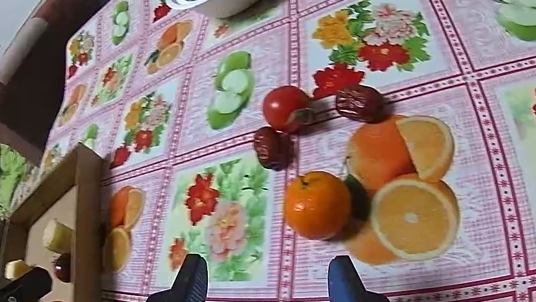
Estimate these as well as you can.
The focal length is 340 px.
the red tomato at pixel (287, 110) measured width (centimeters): 3.1
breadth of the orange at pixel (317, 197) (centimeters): 3.4
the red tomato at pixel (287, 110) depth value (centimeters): 21.0
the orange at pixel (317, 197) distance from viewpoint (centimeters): 16.6
